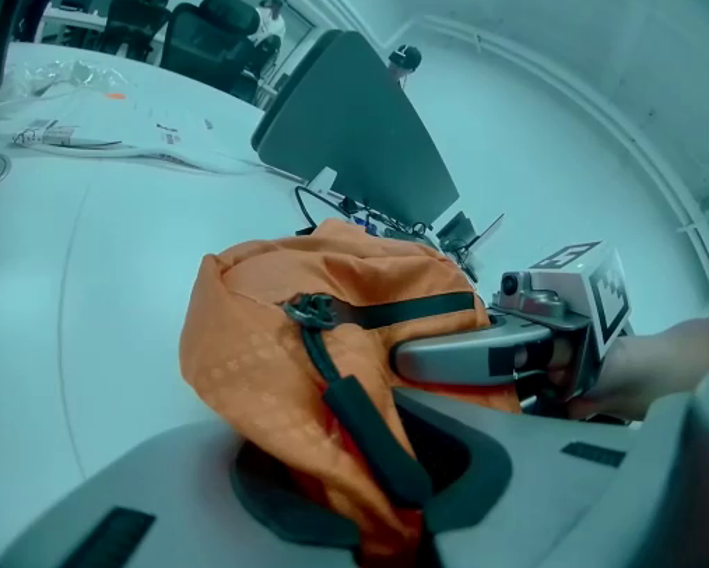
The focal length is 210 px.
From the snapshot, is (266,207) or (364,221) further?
(364,221)

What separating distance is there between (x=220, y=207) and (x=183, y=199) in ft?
0.13

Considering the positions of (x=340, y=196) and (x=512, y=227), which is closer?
(x=340, y=196)

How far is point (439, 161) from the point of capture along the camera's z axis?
52.2cm

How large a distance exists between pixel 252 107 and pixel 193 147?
65.8cm

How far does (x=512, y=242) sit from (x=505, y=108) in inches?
60.61

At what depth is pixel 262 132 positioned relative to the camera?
0.28 m

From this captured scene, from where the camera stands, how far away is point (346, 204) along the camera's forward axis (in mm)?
445

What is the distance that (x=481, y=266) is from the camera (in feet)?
6.23

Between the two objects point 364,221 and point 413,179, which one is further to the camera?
point 413,179

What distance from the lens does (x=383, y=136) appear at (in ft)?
1.21

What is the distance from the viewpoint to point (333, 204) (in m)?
0.42

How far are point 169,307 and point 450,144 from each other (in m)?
2.70

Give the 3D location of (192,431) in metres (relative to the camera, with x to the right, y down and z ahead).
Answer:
(-0.080, 0.071, 0.076)

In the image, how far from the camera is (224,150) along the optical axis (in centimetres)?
27.7

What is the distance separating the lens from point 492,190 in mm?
1812

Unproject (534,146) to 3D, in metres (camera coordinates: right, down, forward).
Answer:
(1.836, -1.433, 1.509)

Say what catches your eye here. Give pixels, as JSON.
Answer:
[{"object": "orange fabric backpack", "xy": [271, 360]}]
